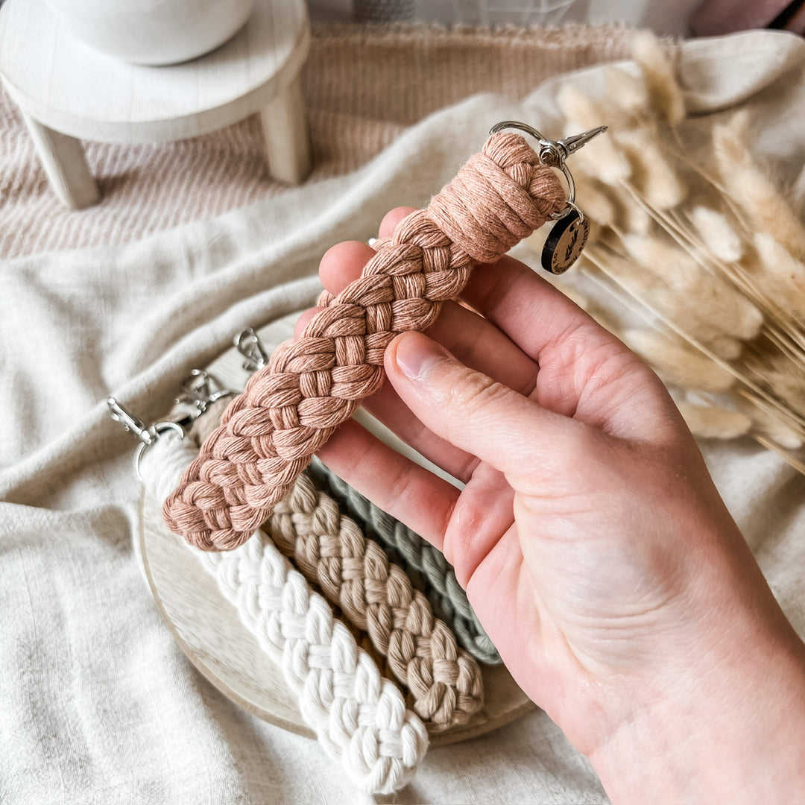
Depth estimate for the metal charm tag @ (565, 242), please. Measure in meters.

Maybe 0.320 meters.

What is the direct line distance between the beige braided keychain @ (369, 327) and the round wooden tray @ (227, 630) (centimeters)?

Straight line: 11.7 centimeters.

